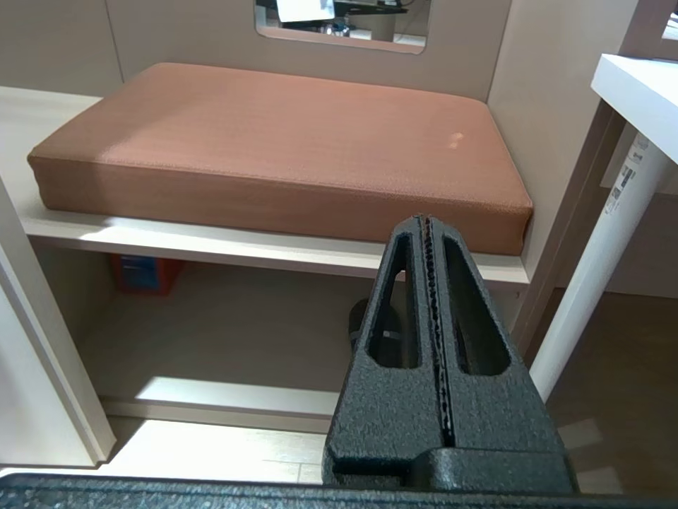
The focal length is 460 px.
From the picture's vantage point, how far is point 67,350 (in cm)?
66.0

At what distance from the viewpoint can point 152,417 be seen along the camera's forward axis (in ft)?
2.812

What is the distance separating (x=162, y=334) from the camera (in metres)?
0.935

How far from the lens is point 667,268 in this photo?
1.153 metres

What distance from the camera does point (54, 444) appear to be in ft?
2.411

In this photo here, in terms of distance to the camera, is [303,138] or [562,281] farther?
[303,138]

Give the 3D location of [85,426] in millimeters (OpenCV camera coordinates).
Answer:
(-387, 266, 726)

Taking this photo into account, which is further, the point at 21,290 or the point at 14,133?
the point at 14,133

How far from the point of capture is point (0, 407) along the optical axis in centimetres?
68.2

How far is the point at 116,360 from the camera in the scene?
34.81 inches

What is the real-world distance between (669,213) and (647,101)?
930 millimetres

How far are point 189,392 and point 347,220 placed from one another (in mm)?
464

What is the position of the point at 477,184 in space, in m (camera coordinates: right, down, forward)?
(0.192, -0.096, 0.607)

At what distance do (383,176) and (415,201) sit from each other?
5.7 cm

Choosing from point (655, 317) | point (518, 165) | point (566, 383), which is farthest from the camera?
point (655, 317)

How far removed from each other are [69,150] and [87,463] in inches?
19.95

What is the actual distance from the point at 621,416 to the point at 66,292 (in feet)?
3.620

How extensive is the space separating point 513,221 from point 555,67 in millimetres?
205

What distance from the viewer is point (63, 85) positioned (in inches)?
38.96

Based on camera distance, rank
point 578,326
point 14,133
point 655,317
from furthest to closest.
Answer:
point 655,317, point 14,133, point 578,326

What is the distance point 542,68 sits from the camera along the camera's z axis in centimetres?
60.3

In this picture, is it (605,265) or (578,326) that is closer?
(605,265)

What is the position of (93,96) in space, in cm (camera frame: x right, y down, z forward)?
(-51.3, -33.3, 99.8)
